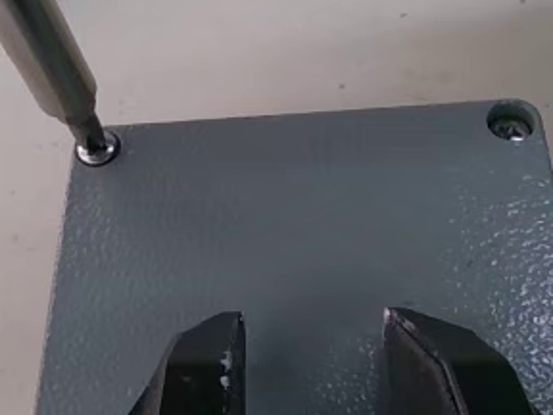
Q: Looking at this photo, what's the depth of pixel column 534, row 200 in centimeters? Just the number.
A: 11
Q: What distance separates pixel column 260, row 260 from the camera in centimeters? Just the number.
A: 11
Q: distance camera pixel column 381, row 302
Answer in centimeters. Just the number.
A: 11
